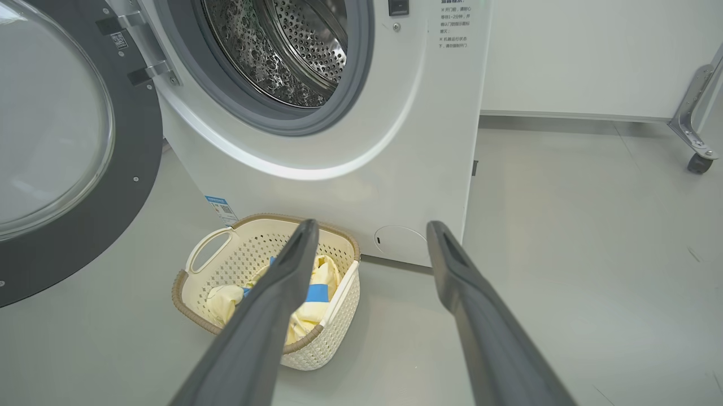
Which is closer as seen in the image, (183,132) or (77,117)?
(77,117)

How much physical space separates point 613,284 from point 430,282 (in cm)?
32.2

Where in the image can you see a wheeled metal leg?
(698, 162)

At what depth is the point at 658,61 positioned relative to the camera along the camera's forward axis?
0.67m

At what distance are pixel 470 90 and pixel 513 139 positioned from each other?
0.69 m

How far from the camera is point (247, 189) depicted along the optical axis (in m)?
0.55

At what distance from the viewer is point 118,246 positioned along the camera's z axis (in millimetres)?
744

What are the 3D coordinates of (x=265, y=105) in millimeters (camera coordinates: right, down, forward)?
(-155, -159, 469)

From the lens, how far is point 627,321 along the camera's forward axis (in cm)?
43.3

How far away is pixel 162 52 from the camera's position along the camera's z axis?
1.379 ft

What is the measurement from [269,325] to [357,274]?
387 mm

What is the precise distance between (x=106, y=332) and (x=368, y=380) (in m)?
0.54

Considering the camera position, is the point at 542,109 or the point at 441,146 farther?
the point at 542,109

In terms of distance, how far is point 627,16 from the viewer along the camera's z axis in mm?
639

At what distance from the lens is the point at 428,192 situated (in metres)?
0.41

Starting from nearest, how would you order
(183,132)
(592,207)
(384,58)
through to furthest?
(384,58), (183,132), (592,207)

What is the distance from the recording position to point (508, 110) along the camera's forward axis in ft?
2.86

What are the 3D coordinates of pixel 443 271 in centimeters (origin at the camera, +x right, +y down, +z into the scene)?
(2.6, 2.2, 8.7)
